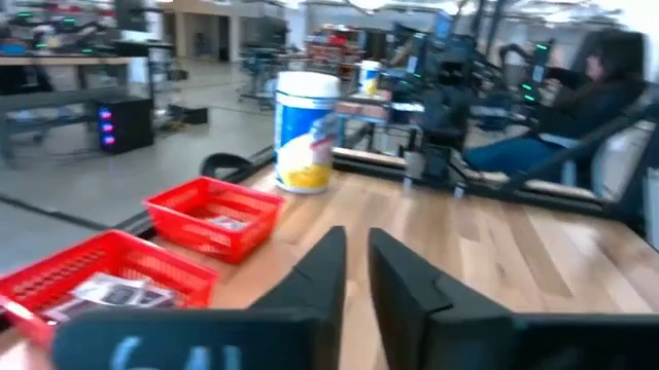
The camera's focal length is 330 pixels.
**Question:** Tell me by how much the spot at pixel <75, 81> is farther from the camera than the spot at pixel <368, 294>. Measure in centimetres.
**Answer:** 273.8cm

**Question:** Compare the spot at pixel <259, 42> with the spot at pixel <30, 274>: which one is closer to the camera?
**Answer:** the spot at pixel <30, 274>

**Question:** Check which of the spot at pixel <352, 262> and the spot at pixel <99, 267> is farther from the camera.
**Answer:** the spot at pixel <352, 262>

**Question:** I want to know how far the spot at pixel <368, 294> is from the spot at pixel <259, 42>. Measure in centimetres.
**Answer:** 466.4cm

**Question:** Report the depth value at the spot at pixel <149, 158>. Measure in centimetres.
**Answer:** 317.8cm

